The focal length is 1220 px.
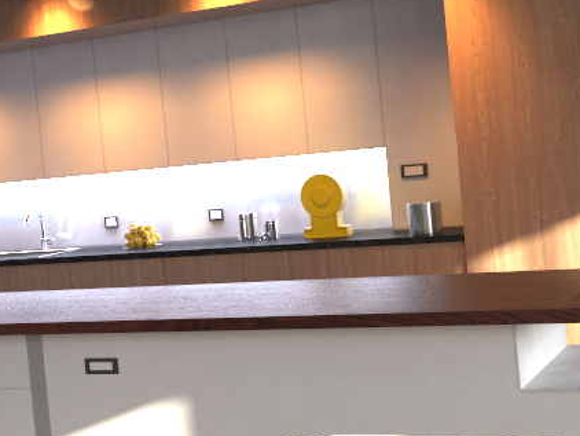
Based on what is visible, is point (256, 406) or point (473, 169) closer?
point (256, 406)

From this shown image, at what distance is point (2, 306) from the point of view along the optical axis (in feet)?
18.9

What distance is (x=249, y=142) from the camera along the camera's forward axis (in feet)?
25.0

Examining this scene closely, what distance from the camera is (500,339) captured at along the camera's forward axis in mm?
4391

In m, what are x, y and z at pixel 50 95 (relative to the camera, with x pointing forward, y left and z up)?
(8.14, 1.63, 0.83)

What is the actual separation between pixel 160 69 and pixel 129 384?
128 inches

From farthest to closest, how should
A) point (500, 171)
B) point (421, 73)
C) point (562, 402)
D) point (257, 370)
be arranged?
point (421, 73) > point (500, 171) > point (257, 370) > point (562, 402)

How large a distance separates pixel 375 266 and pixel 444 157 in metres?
0.83

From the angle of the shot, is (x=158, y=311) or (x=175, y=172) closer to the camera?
(x=158, y=311)

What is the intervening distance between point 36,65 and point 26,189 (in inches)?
36.9

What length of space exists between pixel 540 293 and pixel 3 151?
15.7 ft

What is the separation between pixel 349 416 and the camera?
15.2 feet

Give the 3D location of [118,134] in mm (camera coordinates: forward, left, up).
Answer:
(7963, 1130, 554)

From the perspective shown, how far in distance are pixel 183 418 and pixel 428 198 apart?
276 centimetres

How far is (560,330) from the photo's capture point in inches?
200

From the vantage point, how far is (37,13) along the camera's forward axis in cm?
749

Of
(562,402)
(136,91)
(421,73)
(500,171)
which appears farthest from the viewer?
(136,91)

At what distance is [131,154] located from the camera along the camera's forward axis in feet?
26.1

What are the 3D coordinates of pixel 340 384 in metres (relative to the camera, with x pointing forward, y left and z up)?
(4.64, -0.19, -0.63)

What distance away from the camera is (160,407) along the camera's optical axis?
16.2 ft

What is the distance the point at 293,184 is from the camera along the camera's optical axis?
7.77 meters

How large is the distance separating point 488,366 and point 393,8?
327 centimetres

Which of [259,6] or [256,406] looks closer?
[256,406]
